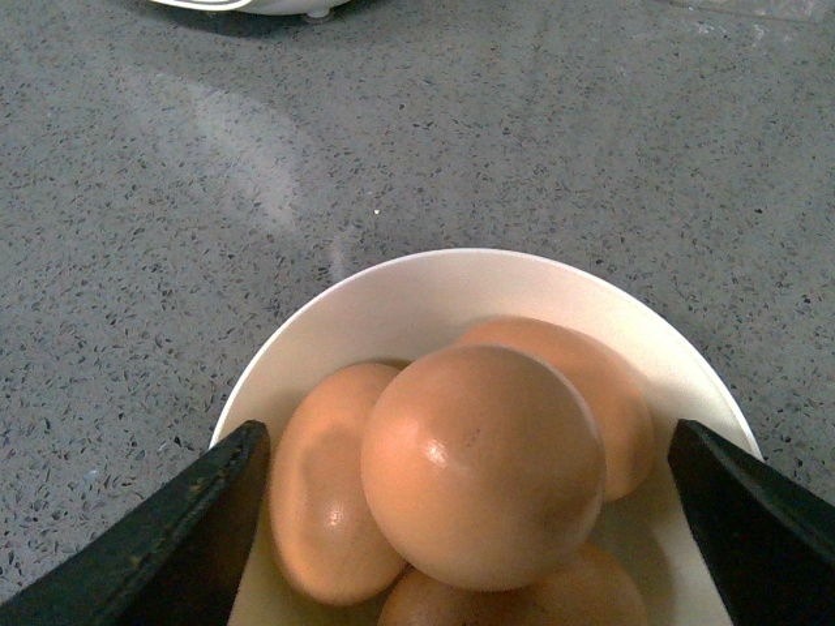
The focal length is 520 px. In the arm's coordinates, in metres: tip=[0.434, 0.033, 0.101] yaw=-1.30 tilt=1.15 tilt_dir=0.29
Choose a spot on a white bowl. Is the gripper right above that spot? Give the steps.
White bowl: pixel (405, 307)
Going straight down, the gripper lands at: (459, 436)
Error right in the image ~ -0.012 m
Error up in the image ~ 0.042 m
Image right, in the arm's axes = (cos(yaw), sin(yaw)) = (cos(-1.30), sin(-1.30)) = (0.267, -0.964)
Image up, in the arm's axes = (-sin(yaw), cos(yaw)) = (0.964, 0.267)
Move = error right * image right + error up * image up = -0.012 * (0.267, -0.964) + 0.042 * (0.964, 0.267) = (0.037, 0.023) m
Target = tip + move = (0.434, 0.033) + (0.037, 0.023) = (0.471, 0.056) m
Length of the move = sqrt(0.037**2 + 0.023**2) = 0.044 m
Lined up (within 0.02 m)? 0.044 >= 0.02, so no
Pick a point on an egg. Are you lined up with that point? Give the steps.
Egg: pixel (483, 450)
Going straight down, the gripper lands at: (459, 436)
Error right in the image ~ 0.002 m
Error up in the image ~ -0.012 m
Image right, in the arm's axes = (cos(yaw), sin(yaw)) = (cos(-1.30), sin(-1.30)) = (0.267, -0.964)
Image up, in the arm's axes = (-sin(yaw), cos(yaw)) = (0.964, 0.267)
Move = error right * image right + error up * image up = 0.002 * (0.267, -0.964) + (-0.012) * (0.964, 0.267) = (-0.011, -0.005) m
Target = tip + move = (0.434, 0.033) + (-0.011, -0.005) = (0.423, 0.028) m
Length of the move = sqrt((-0.011)**2 + (-0.005)**2) = 0.012 m
Lined up (within 0.02 m)? 0.012 < 0.02, so yes
